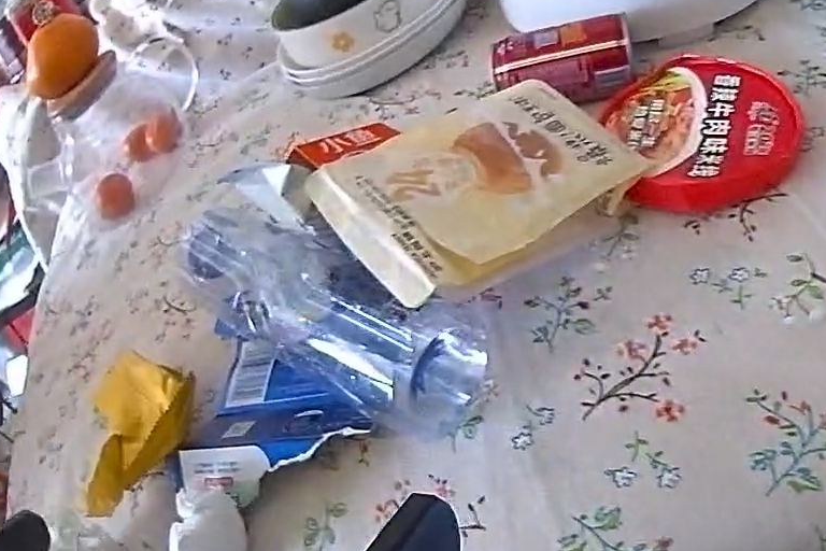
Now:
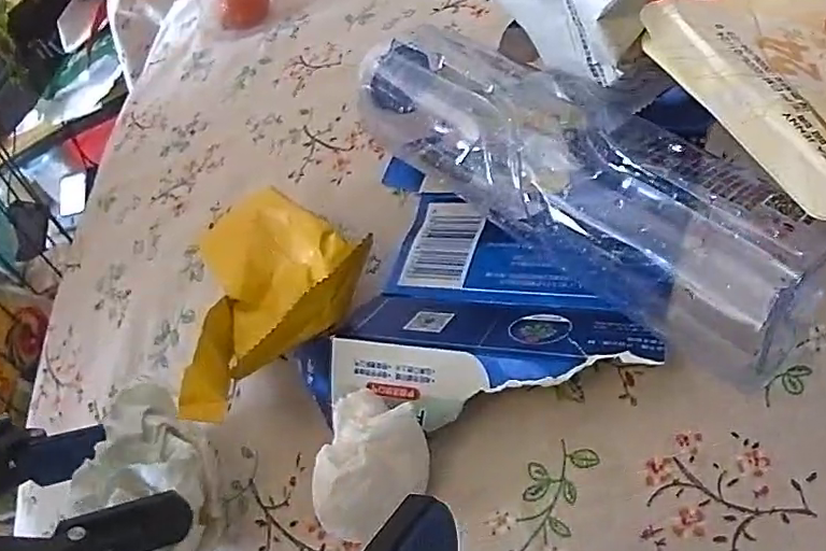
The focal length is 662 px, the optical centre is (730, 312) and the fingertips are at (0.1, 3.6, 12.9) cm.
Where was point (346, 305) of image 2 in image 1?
[187, 426]
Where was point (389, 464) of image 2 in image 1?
[217, 533]
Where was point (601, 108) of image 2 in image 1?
[314, 252]
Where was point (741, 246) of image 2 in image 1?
[378, 338]
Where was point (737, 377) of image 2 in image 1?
[427, 433]
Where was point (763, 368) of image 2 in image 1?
[445, 423]
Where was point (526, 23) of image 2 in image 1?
[257, 201]
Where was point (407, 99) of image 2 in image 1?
[212, 269]
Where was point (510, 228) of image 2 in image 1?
[280, 352]
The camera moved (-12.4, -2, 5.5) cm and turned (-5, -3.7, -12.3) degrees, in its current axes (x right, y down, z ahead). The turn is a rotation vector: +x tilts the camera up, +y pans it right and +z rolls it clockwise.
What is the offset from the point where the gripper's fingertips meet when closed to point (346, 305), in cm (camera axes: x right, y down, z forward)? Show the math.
In image 1: (187, 426)
Lens distortion: too large to triangulate
Depth by eye: about 21.8 cm
Right of the camera: about -14.4 cm
Down from the camera: about -0.3 cm
Offset = (right, down, depth) - fingertips = (-14.4, -0.3, 21.8) - (0.1, 3.6, 12.9) = (-14.5, -3.9, 8.9) cm
Would closing now pinch that exact spot? no
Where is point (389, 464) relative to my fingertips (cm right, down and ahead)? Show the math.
In image 1: (217, 533)
Lens distortion: too large to triangulate
Depth by eye: about 18.3 cm
Right of the camera: about -10.7 cm
Down from the camera: about 4.8 cm
Offset = (right, down, depth) - fingertips = (-10.7, 4.8, 18.3) - (0.1, 3.6, 12.9) = (-10.8, 1.2, 5.4) cm
Would closing now pinch that exact spot? no
